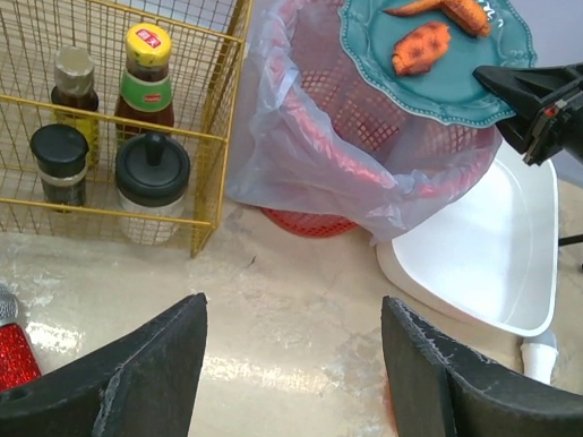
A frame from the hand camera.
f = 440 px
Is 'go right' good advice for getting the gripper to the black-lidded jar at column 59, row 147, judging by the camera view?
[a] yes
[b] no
[b] no

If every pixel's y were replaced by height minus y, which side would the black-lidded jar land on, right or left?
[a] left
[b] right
[a] left

